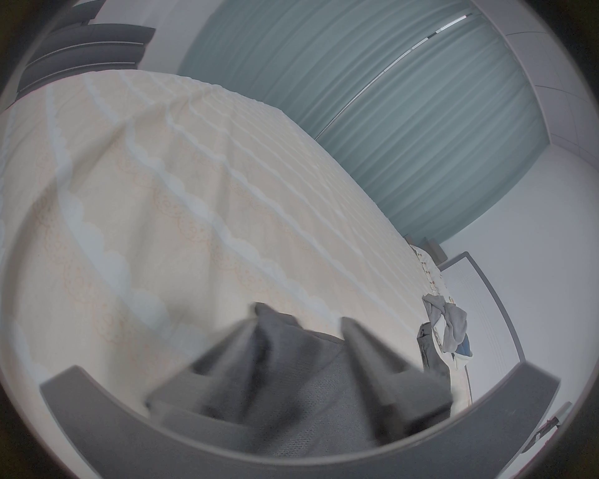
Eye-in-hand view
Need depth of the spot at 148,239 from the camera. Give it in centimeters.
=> 7.9 cm
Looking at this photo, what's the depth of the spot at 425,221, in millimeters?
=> 1411 mm
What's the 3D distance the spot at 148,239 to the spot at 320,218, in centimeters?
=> 22.3 cm
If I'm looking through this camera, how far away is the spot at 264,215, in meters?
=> 0.168 m
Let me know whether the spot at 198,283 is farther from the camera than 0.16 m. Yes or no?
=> No
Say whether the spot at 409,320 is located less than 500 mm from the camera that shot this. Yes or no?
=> Yes
